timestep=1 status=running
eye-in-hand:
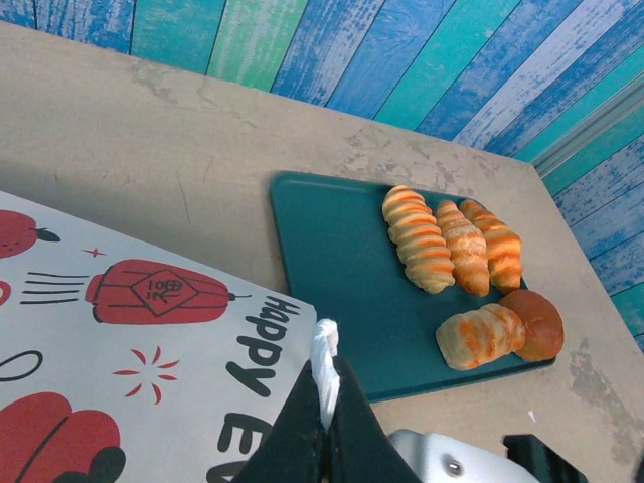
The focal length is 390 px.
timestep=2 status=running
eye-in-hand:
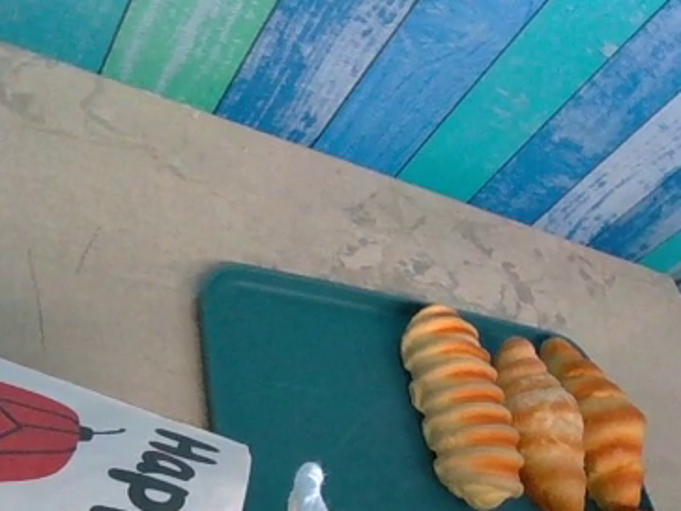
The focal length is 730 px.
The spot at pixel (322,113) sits 631 millimeters from the camera.
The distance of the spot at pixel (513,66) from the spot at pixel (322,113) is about 165 millimeters.
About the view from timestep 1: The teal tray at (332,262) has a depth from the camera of 437 millimeters.
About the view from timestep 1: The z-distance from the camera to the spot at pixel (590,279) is 704 millimeters.
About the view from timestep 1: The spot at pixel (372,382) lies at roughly 383 millimeters from the camera.
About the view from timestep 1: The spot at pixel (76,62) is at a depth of 426 millimeters.
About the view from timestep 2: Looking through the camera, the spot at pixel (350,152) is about 673 millimeters away.
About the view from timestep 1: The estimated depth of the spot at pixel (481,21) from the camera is 560 millimeters.
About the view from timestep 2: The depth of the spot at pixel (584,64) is 647 millimeters.
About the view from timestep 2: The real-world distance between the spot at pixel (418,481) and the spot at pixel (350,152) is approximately 321 millimeters.
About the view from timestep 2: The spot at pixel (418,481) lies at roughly 461 millimeters from the camera.
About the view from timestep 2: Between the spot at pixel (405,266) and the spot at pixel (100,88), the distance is 268 millimeters.
